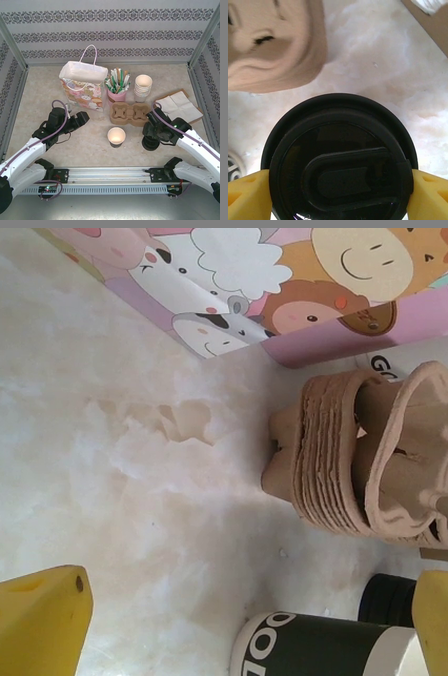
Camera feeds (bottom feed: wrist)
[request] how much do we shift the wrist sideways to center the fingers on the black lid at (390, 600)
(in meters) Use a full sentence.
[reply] Measured sideways from the fingers, the position of the black lid at (390, 600) is 0.128 meters to the right.
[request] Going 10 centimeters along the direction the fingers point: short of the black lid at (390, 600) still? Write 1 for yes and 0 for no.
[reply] 1
